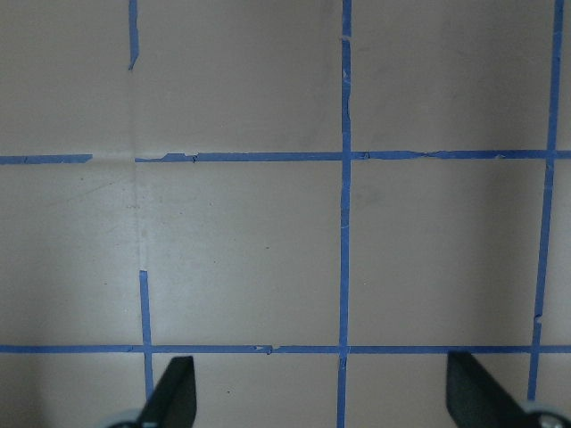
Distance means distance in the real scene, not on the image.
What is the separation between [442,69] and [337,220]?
0.210 metres

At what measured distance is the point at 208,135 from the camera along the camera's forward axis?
48.9 cm

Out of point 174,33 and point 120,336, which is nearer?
point 174,33

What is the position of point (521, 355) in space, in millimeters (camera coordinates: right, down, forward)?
(293, 177, 517)

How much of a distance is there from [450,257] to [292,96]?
0.884 feet

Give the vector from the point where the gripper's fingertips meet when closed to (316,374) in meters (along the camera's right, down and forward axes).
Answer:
(0.025, 0.147, 0.366)

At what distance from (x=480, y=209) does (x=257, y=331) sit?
30.9 cm

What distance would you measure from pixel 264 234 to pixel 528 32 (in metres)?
0.380

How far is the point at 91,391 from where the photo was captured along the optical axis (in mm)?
536

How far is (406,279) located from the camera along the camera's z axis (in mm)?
507

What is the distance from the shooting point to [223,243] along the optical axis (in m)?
0.506

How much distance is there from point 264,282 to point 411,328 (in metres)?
0.192

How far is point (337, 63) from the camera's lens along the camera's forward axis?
475 mm

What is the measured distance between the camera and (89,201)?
502mm

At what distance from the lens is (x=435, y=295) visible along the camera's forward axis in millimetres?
509

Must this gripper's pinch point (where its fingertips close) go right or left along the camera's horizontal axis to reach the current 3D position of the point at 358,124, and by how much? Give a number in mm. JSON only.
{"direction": "right", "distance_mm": 71}

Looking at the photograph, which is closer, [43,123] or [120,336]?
[43,123]

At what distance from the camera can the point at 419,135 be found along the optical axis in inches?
19.06

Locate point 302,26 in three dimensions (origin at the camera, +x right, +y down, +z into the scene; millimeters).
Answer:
(17, -213, 471)

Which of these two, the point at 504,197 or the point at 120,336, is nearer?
the point at 504,197

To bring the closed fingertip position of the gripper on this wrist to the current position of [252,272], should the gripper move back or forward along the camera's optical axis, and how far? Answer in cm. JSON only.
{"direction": "forward", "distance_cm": 35.0}

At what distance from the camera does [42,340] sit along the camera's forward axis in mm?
528

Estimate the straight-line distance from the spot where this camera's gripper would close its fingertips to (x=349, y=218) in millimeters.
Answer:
348

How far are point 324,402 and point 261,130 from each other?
351 millimetres

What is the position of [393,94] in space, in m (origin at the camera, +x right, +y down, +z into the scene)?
(0.123, -0.137, 0.479)
